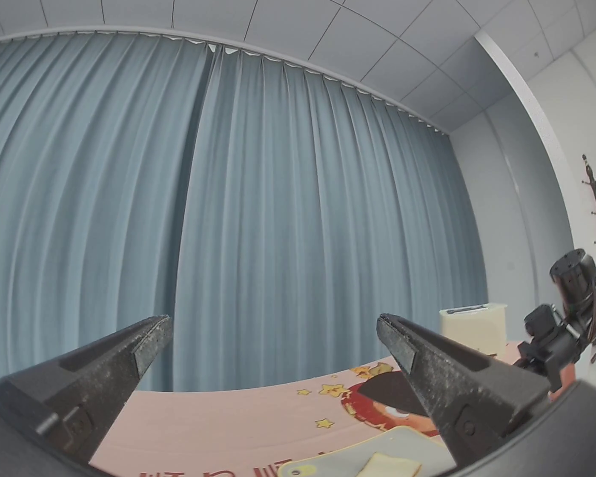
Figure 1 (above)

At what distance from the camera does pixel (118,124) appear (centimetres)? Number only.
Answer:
88.2
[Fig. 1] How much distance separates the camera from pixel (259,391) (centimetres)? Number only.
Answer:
53.5
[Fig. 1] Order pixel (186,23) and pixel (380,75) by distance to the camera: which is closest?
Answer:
pixel (186,23)
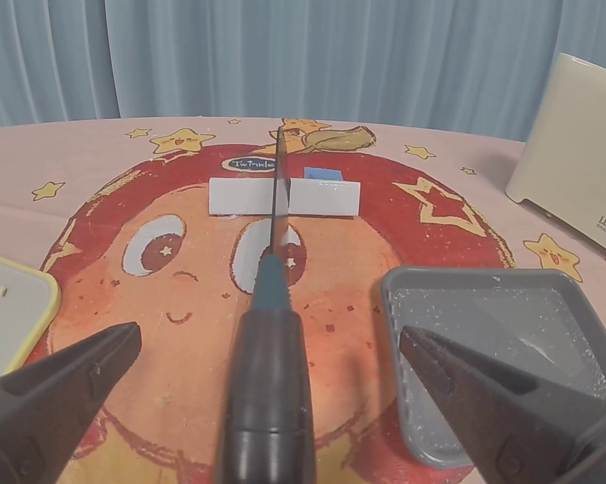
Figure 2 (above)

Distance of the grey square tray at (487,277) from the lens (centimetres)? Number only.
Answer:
16.6
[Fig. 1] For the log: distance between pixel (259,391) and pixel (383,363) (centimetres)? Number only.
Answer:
43.8
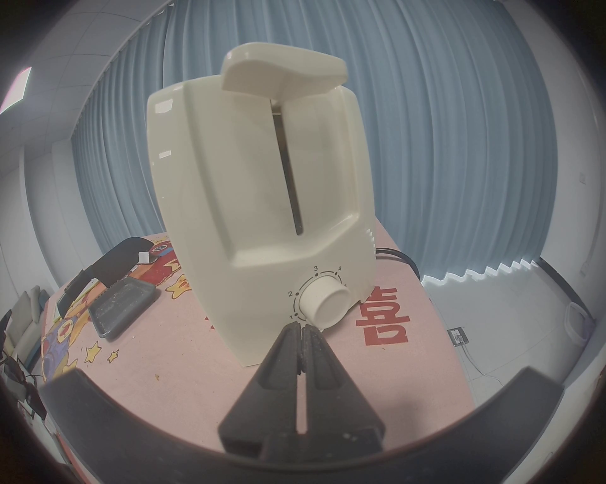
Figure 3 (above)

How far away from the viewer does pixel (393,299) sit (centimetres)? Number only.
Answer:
12.6
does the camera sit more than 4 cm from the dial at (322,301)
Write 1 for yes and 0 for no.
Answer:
1
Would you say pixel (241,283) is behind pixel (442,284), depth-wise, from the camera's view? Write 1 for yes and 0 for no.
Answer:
0
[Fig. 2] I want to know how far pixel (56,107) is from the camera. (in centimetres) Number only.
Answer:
73.0
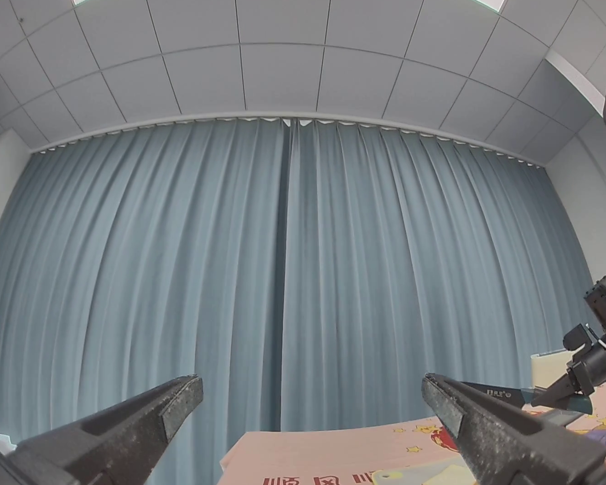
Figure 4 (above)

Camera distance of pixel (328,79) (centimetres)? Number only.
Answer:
168.0
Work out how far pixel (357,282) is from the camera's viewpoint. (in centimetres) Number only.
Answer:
132.1
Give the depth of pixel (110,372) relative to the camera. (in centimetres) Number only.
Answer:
100.1
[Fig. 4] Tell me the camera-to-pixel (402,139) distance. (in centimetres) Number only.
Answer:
198.5
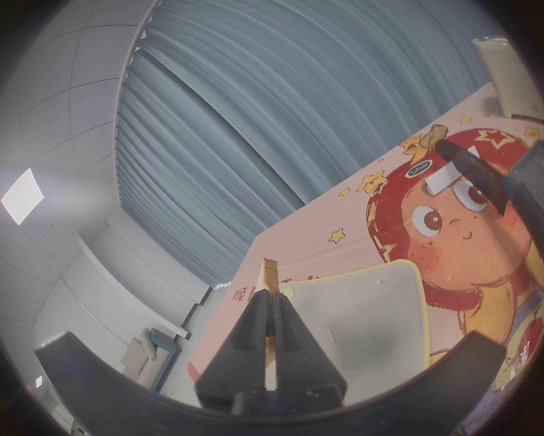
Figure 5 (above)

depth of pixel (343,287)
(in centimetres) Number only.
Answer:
18.4
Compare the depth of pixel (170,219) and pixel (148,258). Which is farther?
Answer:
pixel (148,258)
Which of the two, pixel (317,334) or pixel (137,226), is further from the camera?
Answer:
pixel (137,226)
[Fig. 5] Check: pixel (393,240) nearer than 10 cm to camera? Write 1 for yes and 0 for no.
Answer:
0
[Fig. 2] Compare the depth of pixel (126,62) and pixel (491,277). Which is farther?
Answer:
pixel (126,62)
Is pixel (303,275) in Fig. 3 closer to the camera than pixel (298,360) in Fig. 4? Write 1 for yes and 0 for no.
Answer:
1
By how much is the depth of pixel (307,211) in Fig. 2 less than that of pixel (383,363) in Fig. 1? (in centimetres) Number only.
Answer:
51.0
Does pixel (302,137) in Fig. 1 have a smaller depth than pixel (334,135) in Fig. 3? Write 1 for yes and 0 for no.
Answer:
0
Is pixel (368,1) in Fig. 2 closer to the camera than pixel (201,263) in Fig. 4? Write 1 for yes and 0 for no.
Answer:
1
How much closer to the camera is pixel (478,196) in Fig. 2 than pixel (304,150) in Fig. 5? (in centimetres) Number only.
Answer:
58.7
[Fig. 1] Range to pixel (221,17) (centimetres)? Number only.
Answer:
110.4
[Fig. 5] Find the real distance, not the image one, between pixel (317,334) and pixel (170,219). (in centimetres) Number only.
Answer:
225.3
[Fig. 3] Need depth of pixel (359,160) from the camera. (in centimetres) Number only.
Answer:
8.5
